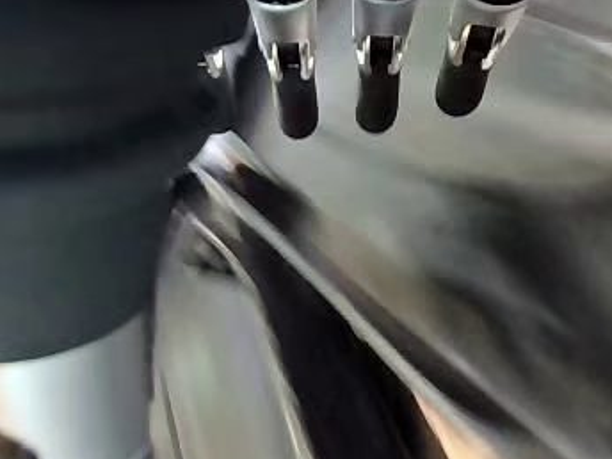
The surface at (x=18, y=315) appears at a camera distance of 70 mm.
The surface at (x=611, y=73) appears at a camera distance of 176 mm.
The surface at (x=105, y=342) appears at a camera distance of 79 mm.
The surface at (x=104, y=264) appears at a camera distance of 67 mm.
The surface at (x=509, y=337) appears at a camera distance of 169 mm.
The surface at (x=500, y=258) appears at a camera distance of 178 mm.
